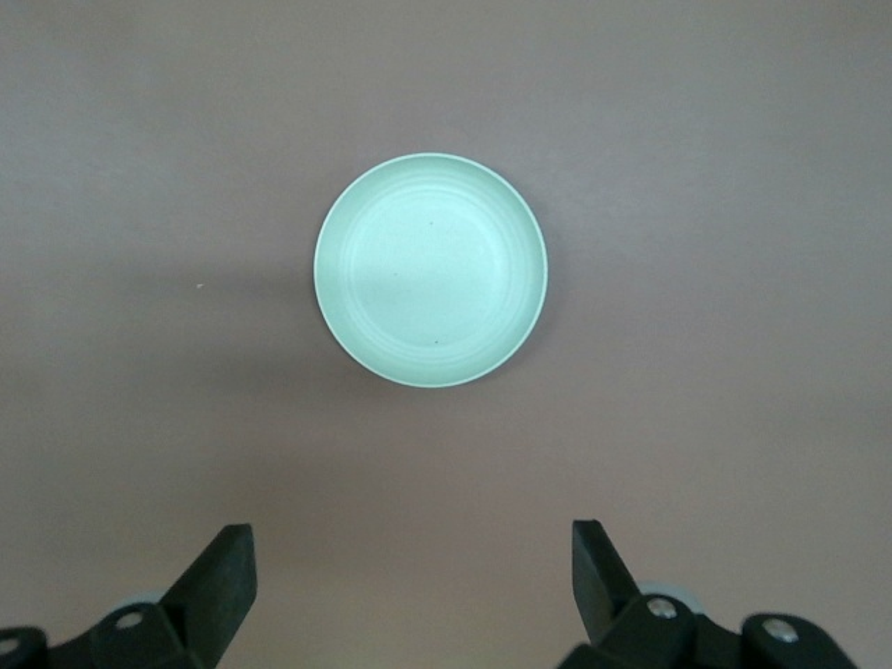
Question: Would you mind estimating how wide the green plate at x=429, y=269 is?
Answer: 22.7 cm

Question: What distance separates the green plate at x=429, y=269 from the camera?
Answer: 54.1 cm

